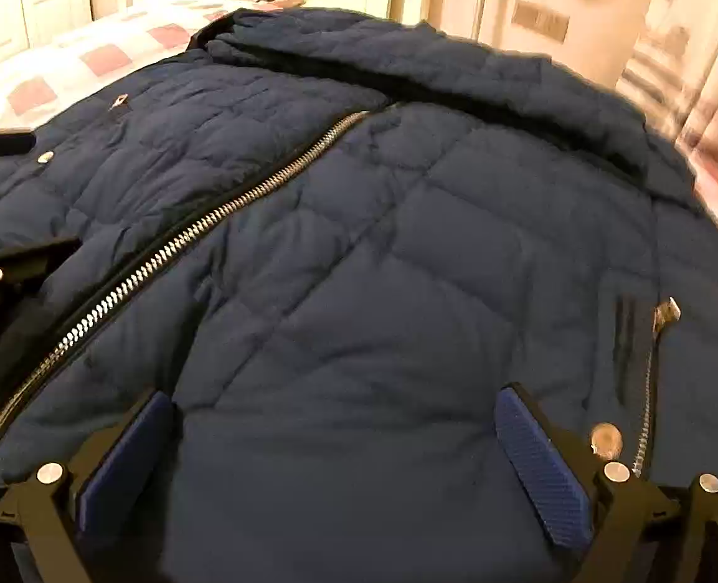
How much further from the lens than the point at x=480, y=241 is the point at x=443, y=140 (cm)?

About 5.5 centimeters

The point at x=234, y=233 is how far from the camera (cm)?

About 13.7 centimeters

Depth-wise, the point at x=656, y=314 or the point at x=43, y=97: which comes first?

The point at x=656, y=314

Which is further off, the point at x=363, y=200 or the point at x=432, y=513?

The point at x=363, y=200

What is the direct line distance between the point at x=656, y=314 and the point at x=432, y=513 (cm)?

About 13.5 centimeters

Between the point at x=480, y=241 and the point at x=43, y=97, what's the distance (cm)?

About 45.6 centimeters

